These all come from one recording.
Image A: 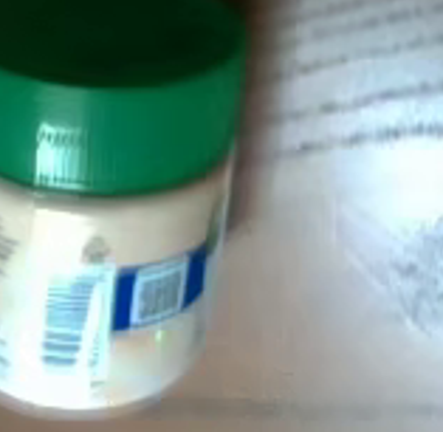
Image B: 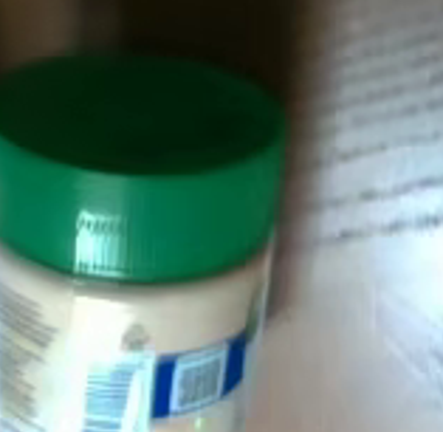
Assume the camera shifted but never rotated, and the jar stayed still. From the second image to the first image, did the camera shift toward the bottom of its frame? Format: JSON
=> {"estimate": "yes"}
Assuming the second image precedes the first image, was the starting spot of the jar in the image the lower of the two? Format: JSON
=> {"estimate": "yes"}
